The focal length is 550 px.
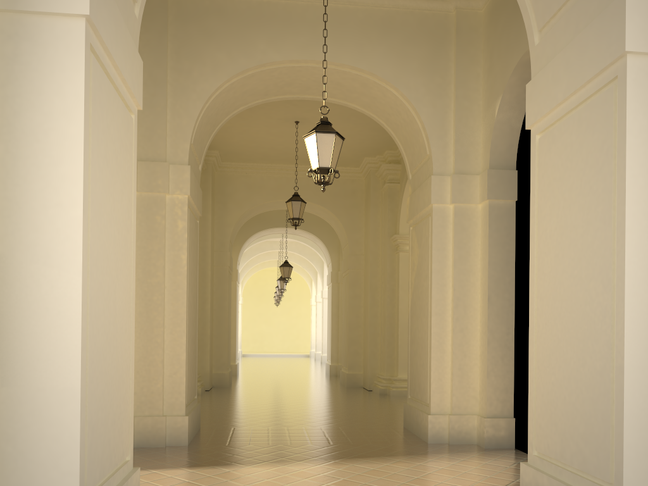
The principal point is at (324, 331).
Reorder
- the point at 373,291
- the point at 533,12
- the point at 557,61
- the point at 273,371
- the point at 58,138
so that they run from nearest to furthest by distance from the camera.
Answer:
the point at 58,138
the point at 557,61
the point at 533,12
the point at 373,291
the point at 273,371

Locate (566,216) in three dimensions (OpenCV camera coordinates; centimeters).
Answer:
(200, -95, 457)

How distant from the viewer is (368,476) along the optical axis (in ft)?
20.7

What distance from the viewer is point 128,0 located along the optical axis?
174 inches

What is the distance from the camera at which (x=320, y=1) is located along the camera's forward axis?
8.12m

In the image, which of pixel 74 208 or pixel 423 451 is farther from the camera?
pixel 423 451

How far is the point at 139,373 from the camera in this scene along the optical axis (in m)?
7.76

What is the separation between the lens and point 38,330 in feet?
11.2

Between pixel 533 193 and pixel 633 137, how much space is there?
4.38 ft

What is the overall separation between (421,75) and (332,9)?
5.32ft

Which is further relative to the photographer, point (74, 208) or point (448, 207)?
point (448, 207)

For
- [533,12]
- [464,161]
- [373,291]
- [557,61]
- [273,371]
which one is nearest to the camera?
[557,61]

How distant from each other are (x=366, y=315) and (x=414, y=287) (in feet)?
23.2

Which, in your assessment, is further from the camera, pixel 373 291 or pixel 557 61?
pixel 373 291

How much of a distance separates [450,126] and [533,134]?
3.41 m

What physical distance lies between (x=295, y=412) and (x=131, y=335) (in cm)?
680

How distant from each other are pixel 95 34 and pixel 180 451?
5276mm

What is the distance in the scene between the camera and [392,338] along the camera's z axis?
15.1 metres

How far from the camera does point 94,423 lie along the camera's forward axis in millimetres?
3739

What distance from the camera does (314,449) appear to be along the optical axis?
304 inches

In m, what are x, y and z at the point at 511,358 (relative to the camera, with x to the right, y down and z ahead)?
(2.71, 0.39, 8.01)

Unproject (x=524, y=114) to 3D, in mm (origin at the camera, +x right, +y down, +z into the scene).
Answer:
(2816, -3044, 7767)

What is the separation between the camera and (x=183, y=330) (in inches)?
312
